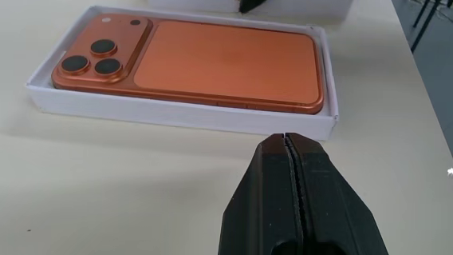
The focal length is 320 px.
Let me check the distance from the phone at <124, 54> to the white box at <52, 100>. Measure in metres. 0.049 m.
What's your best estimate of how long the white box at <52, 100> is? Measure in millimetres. 178 mm.
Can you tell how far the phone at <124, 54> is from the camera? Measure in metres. 0.193 m.
